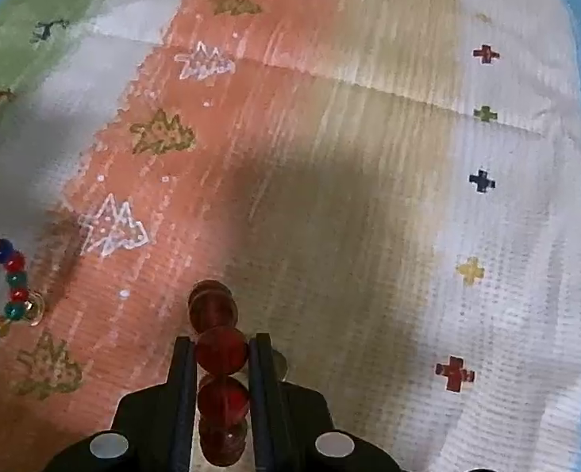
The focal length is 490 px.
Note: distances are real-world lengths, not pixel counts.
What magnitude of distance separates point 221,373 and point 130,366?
124 millimetres

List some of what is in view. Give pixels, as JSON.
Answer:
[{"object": "red bead bracelet", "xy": [220, 353]}]

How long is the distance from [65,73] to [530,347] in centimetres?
34.3

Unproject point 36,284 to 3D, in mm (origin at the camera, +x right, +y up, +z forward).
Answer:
(-135, -26, 236)

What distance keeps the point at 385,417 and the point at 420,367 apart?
0.097 feet

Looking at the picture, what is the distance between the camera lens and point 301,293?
240 mm

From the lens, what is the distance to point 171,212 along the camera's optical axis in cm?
25.8

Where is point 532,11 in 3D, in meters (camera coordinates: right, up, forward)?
(0.216, 0.192, 0.356)

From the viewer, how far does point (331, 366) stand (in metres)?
0.223

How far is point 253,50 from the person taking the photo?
1.049ft

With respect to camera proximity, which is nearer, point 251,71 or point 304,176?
point 304,176

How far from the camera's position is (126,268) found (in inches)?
9.54

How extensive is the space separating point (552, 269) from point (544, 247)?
13mm

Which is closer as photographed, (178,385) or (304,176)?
(178,385)

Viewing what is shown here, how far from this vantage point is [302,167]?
0.900 ft

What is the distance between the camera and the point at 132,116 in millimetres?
290

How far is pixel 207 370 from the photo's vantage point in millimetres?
117

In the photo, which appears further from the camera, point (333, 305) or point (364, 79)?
point (364, 79)
